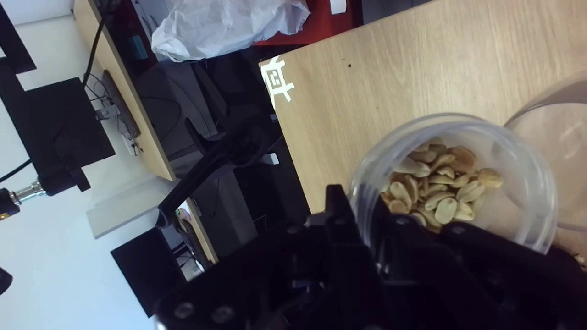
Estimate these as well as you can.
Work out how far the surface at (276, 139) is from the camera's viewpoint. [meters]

1.837 m

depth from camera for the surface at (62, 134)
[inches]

83.4 in

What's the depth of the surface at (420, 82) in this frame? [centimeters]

49.6 cm

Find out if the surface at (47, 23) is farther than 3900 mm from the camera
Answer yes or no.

no

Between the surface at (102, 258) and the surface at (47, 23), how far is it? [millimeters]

1696 mm

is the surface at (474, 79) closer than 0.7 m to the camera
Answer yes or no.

yes

